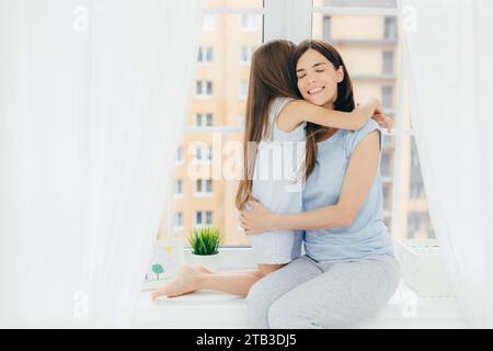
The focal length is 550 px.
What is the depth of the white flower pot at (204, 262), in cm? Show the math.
Edge pixels: (190, 262), (219, 262)
Real size ≈ 10.3 cm
Size in the image = 219 - 190 = 29 px
Depth = focal length · real size / size in the image = 550 · 10.3 / 29 = 195.3 cm
